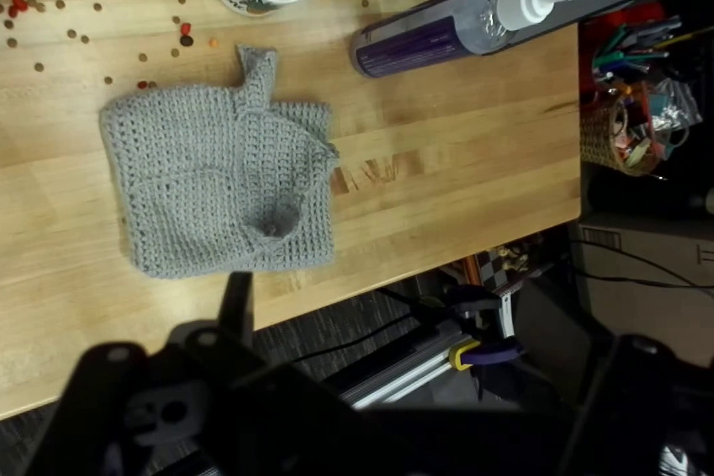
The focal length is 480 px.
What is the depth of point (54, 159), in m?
0.353
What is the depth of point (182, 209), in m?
0.370
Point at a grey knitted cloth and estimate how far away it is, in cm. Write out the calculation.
Position in the image: (186, 178)
Endpoints: (116, 189), (332, 144)
Span in the image = sqrt((332 - 116)^2 + (189 - 144)^2) = 221 px
Actual span ≈ 18.2 cm
Distance from the camera = focal length * actual span / span in the image = 480 * 18.2 / 221 = 39.5 cm
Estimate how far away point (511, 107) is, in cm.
54.0
